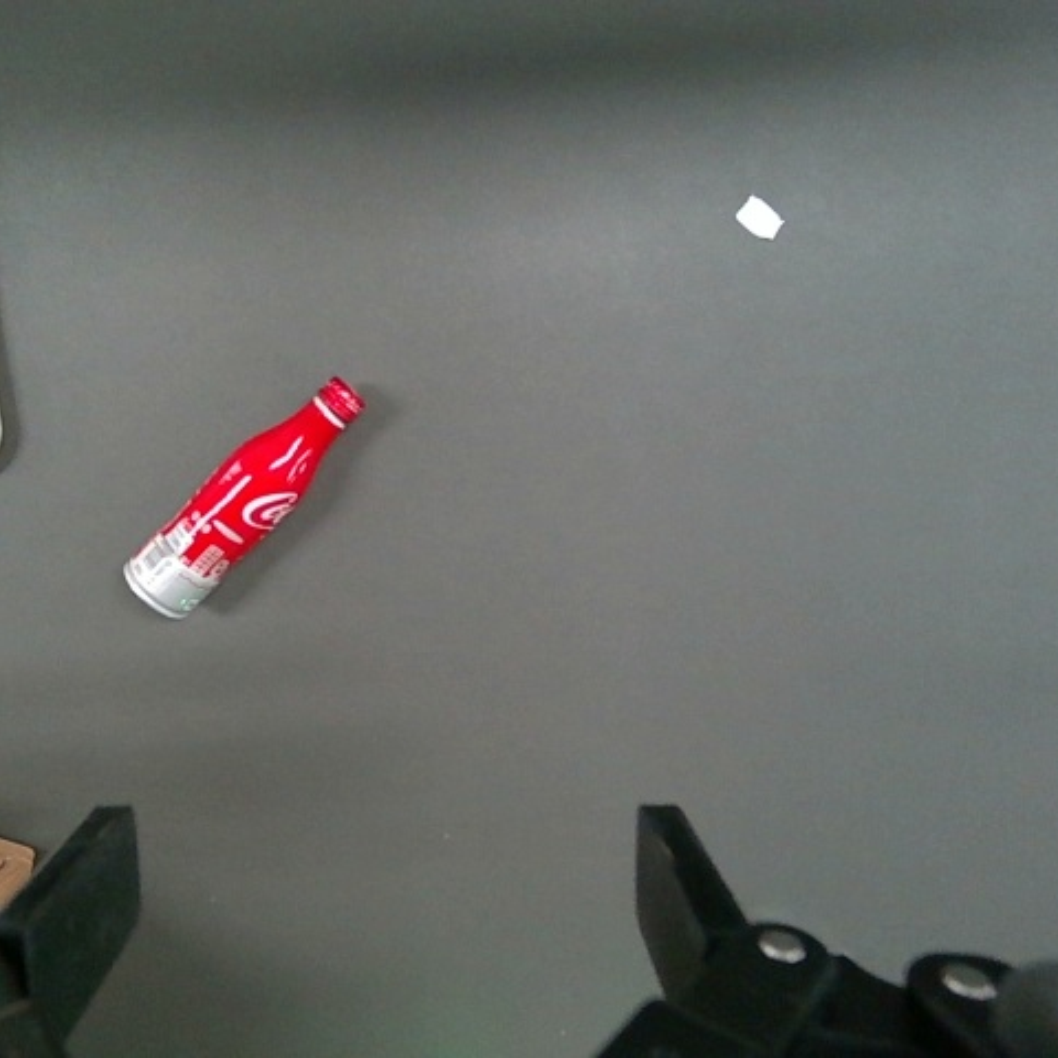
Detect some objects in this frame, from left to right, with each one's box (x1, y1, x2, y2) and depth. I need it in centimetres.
- red coca-cola bottle: [123, 377, 364, 619], 51.4 cm
- white paper scrap: [736, 196, 785, 240], 55.2 cm

